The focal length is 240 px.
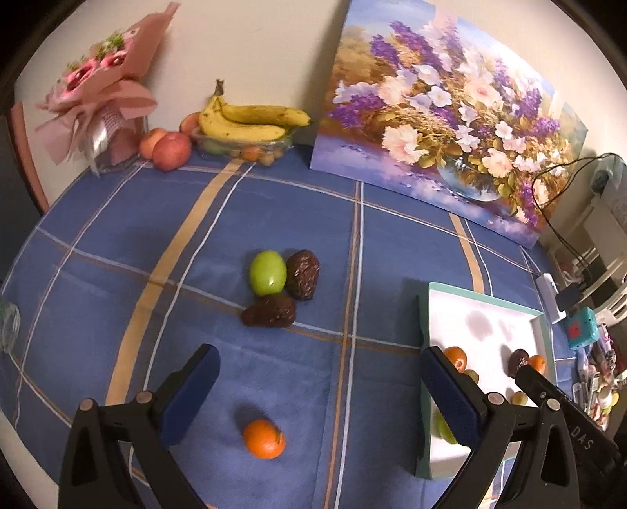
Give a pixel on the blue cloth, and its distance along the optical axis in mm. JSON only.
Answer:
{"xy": [117, 243], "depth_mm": 252}

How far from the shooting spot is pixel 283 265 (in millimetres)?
252

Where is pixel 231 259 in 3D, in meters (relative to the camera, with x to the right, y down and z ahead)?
(-0.103, -0.019, 0.276)

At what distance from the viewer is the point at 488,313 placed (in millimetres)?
303

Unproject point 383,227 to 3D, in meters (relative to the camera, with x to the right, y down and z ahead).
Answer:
(0.102, -0.073, 0.355)

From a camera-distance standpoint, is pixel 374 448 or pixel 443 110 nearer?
pixel 374 448

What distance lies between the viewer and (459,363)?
0.723ft

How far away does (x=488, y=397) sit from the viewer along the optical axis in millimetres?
63

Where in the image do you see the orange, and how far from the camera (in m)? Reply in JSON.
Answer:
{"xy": [263, 438], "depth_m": 0.155}

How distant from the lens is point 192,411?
0.239ft

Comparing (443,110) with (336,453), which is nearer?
(336,453)

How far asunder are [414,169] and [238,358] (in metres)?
0.415

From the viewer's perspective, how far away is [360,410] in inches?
8.17

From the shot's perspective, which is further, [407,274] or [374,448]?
[407,274]

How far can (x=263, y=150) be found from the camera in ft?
1.235

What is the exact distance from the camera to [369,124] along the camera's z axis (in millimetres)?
346

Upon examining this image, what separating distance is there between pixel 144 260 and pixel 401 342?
0.330 m

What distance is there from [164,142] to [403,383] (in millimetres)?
516

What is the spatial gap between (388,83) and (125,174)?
0.515 metres
